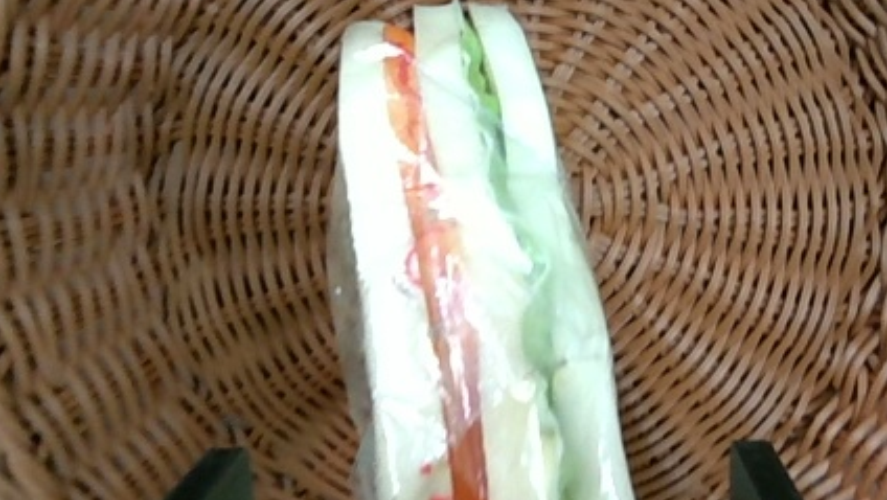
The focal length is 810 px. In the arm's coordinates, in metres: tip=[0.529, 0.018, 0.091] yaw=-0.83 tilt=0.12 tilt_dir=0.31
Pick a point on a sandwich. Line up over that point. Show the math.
Sandwich: pixel (473, 337)
Going straight down, the gripper lands at: (485, 418)
Gap right in the picture ≈ -0.001 m
Gap up in the picture ≈ 0.018 m
Picture right, in the arm's axes = (cos(yaw), sin(yaw)) = (cos(-0.83), sin(-0.83)) = (0.675, -0.738)
Picture up, in the arm's axes = (-sin(yaw), cos(yaw)) = (0.738, 0.675)
Move = gap right × picture right + gap up × picture up = -0.001 × (0.675, -0.738) + 0.018 × (0.738, 0.675) = (0.013, 0.013) m
Goal = tip + move = (0.529, 0.018) + (0.013, 0.013) = (0.542, 0.031) m
Length of the move = √(0.013² + 0.013²) = 0.018 m
Lined up before moving (within 0.02 m)? 0.018 < 0.02, so yes
